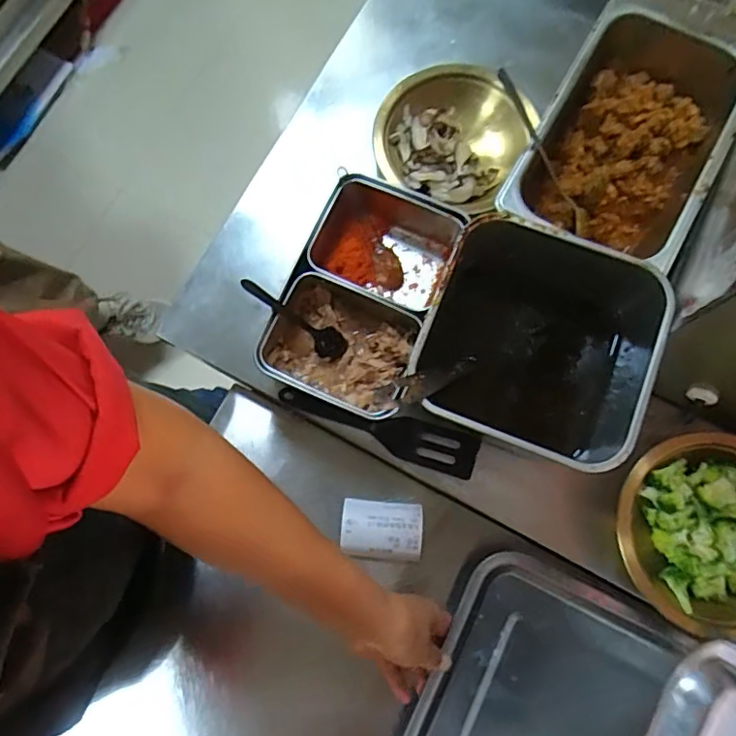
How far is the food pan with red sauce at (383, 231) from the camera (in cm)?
56.0
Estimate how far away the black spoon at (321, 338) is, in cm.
52.5
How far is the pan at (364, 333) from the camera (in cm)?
53.3
